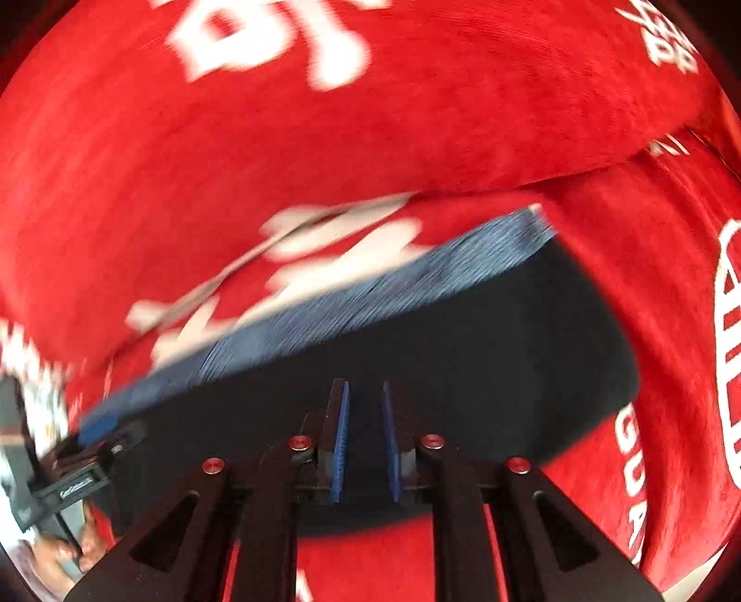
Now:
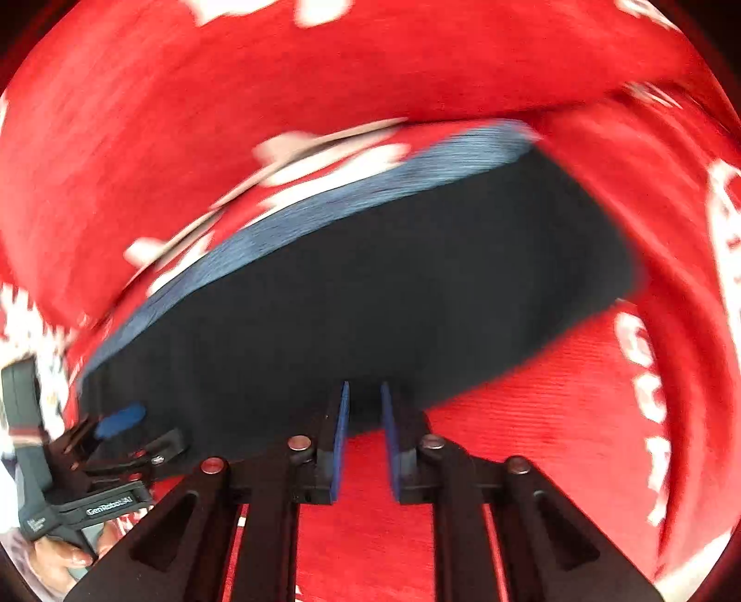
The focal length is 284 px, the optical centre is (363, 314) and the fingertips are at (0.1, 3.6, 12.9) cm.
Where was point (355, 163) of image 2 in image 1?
[370, 241]
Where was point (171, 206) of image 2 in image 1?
[172, 273]
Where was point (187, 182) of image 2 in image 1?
[188, 255]
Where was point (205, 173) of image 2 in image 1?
[207, 247]
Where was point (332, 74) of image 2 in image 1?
[347, 148]
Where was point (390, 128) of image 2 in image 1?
[404, 200]
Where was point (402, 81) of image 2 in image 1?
[421, 157]
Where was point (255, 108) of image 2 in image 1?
[260, 183]
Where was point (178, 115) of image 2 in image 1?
[173, 188]
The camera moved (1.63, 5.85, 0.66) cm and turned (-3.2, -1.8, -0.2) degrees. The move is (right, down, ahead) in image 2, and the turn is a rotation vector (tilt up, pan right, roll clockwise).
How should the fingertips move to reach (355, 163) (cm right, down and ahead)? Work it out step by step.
Same point in image 1: (370, 241)
Lens distortion: too large to triangulate
Estimated depth ~ 22.2 cm
Right of the camera ~ -0.6 cm
Down from the camera ~ -13.2 cm
Offset = (right, down, depth) - fingertips = (-0.6, -13.2, 22.2) - (0.1, 3.6, 12.9) = (-0.7, -16.8, 9.3) cm
Between the fingers? no
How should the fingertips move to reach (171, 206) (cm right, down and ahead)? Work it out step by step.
Same point in image 1: (172, 273)
Lens distortion: too large to triangulate
Estimated depth ~ 22.3 cm
Right of the camera ~ -19.3 cm
Down from the camera ~ -11.0 cm
Offset = (right, down, depth) - fingertips = (-19.3, -11.0, 22.3) - (0.1, 3.6, 12.9) = (-19.4, -14.6, 9.4) cm
Between the fingers? no
